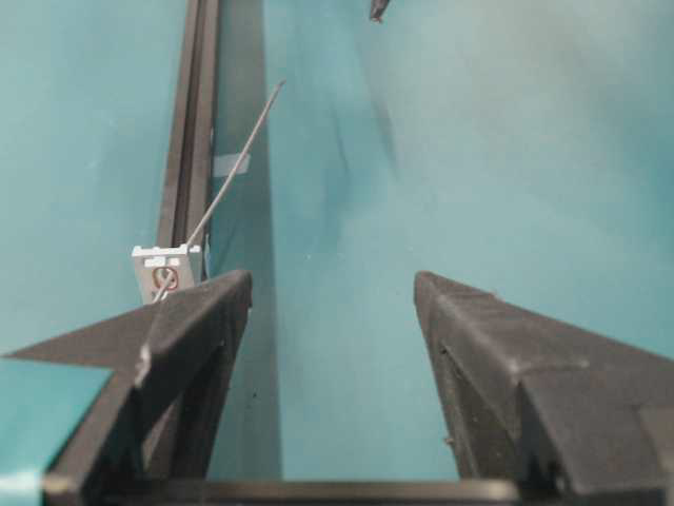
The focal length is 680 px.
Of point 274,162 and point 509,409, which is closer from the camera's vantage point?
point 509,409

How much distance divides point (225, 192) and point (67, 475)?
0.29 m

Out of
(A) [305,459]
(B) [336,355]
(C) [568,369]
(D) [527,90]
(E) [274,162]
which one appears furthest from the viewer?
(D) [527,90]

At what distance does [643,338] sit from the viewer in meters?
0.29

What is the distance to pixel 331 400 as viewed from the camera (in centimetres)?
27.1

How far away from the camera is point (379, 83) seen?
1.424 ft

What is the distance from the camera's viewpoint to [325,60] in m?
0.45

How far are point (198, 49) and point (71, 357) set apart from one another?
340 millimetres

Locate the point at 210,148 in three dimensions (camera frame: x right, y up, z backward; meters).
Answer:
(-0.059, 0.055, -0.330)

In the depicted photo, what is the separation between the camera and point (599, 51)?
18.47 inches

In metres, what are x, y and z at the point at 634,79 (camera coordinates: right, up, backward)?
(0.196, 0.119, -0.444)

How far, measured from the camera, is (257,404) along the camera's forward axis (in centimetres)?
26.9

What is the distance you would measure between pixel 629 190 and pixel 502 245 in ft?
0.28

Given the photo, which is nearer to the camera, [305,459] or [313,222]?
[305,459]

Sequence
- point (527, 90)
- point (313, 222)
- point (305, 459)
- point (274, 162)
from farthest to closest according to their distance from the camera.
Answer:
1. point (527, 90)
2. point (274, 162)
3. point (313, 222)
4. point (305, 459)

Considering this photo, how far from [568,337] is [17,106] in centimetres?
39.0

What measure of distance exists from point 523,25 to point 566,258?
237 mm

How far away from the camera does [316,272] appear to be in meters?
0.32

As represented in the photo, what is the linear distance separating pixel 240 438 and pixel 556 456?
195 millimetres

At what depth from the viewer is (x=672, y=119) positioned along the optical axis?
41.2 centimetres

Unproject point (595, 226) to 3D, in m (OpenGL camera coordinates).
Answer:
(0.132, 0.018, -0.345)

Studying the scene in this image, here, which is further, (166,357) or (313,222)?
(313,222)

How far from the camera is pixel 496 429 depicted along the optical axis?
0.394ft
